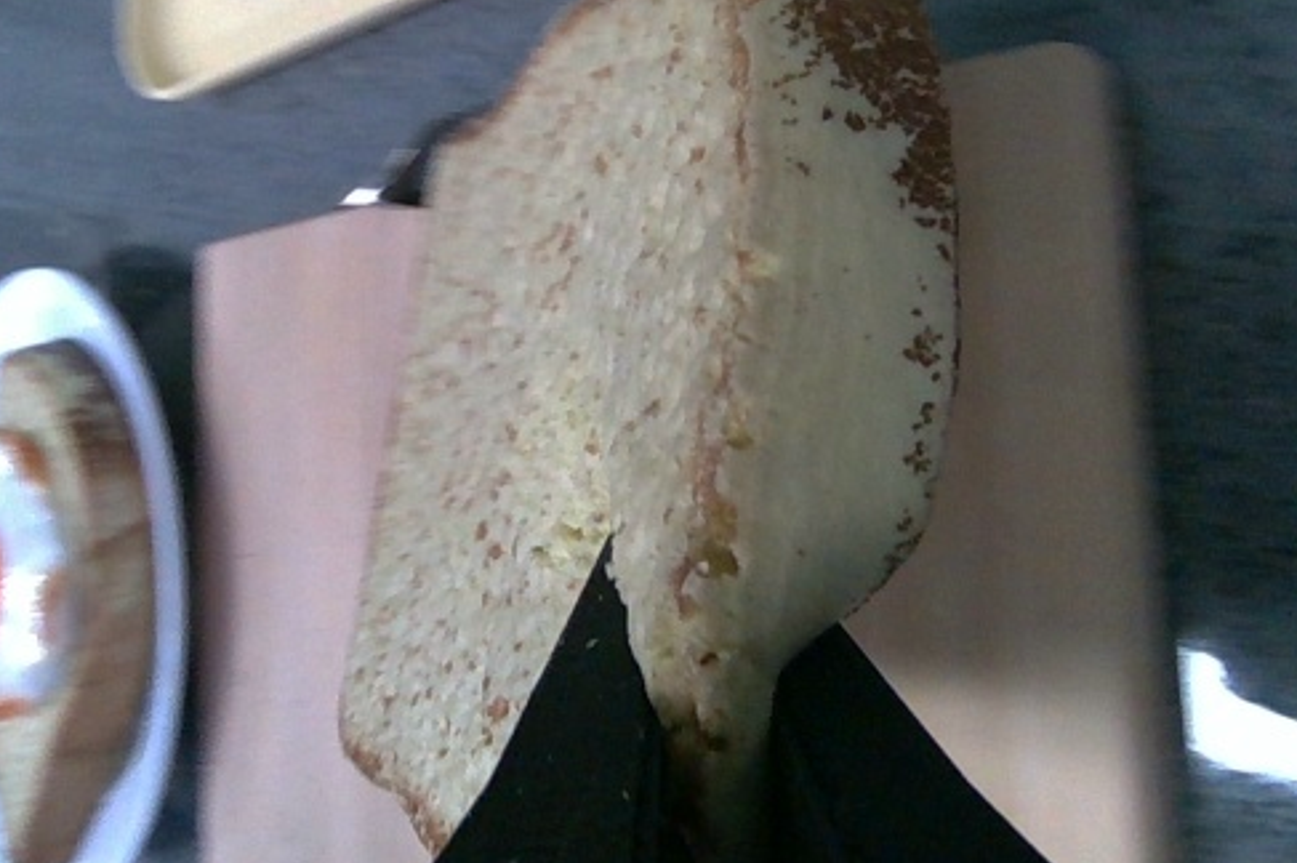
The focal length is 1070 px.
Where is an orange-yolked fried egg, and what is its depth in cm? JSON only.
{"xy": [1, 568], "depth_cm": 28.7}
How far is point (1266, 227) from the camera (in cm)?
13.6
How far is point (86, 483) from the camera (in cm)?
27.5
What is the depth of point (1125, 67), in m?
0.15
